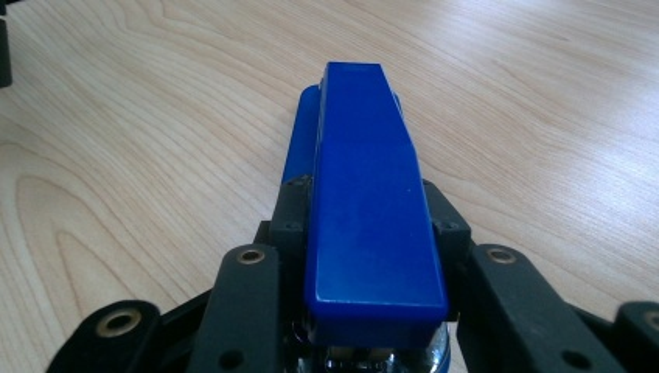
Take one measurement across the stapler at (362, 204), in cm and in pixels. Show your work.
Physical size: about 2.6 cm
Endpoints: (311, 203), (428, 207)
Size in the image = sqrt((428 - 311)^2 + (207 - 203)^2) = 117 px
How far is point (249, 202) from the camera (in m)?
0.138
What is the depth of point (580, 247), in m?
0.127
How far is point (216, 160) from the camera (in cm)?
15.1
